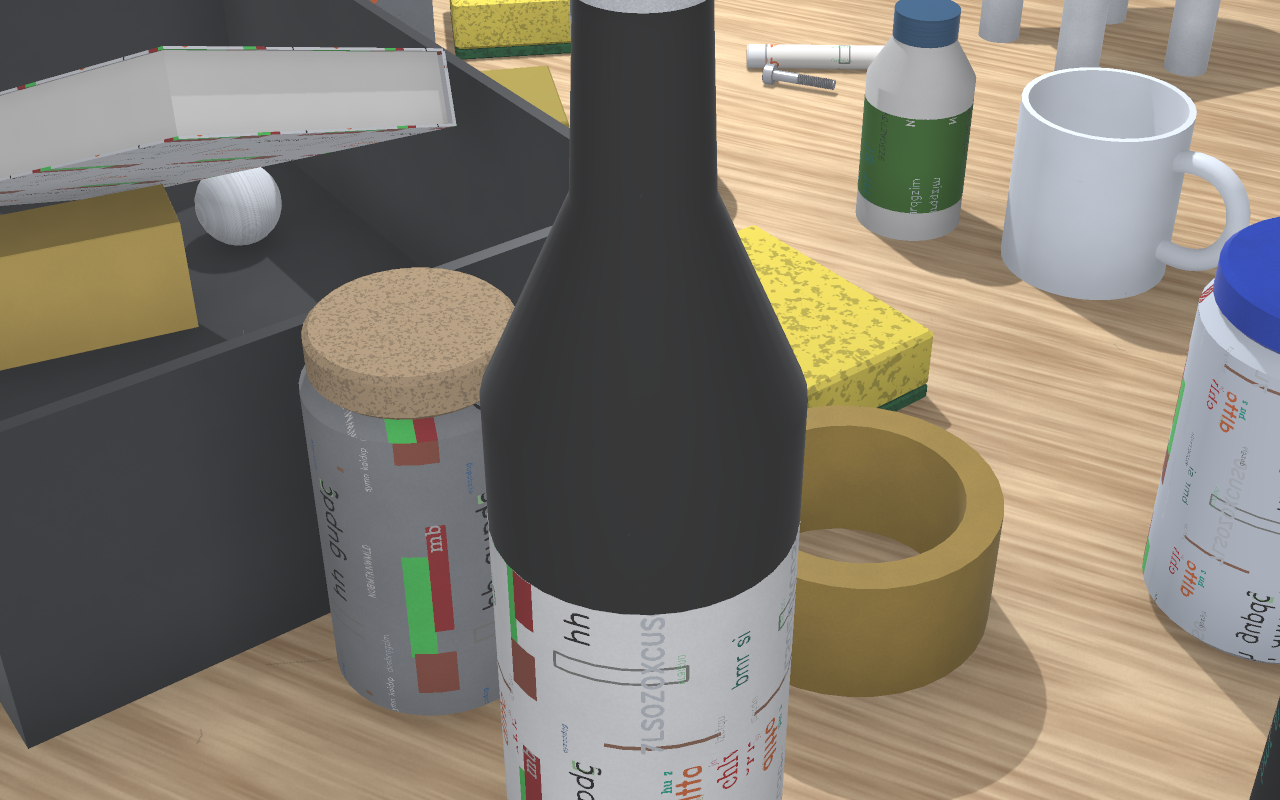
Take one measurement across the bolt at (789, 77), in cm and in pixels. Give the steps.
Actual span ≈ 4.1 cm
Endpoints: (763, 73), (835, 85)
Apparent span = √((835 − 763)² + (85 − 73)²) = 73 px
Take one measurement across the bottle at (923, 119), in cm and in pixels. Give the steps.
Actual span ≈ 4.9 cm
Endpoints: (863, 114), (970, 124)
Apparent span = √((970 − 863)² + (124 − 114)²) = 107 px
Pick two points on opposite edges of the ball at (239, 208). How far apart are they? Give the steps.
Actual span ≈ 3.9 cm
Endpoints: (197, 217), (280, 200)
Apparent span = √((280 − 197)² + (217 − 200)²) = 85 px
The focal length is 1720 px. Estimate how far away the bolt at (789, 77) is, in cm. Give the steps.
Distance = focal length × actual span / apparent span = 1720 × 4.1 / 73 = 96.6 cm
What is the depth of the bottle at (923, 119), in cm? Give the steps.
Distance = focal length × actual span / apparent span = 1720 × 4.9 / 107 = 78.8 cm
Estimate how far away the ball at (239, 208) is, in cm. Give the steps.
Distance = focal length × actual span / apparent span = 1720 × 3.9 / 85 = 78.9 cm
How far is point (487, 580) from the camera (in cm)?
53.7
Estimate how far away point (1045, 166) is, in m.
0.757
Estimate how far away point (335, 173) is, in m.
0.845
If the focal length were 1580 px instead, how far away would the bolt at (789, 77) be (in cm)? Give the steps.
Distance = focal length × actual span / apparent span = 1580 × 4.1 / 73 = 88.7 cm
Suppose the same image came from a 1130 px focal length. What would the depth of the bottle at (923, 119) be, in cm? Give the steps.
Distance = focal length × actual span / apparent span = 1130 × 4.9 / 107 = 51.7 cm
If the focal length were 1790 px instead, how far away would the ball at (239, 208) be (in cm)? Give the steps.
Distance = focal length × actual span / apparent span = 1790 × 3.9 / 85 = 82.1 cm
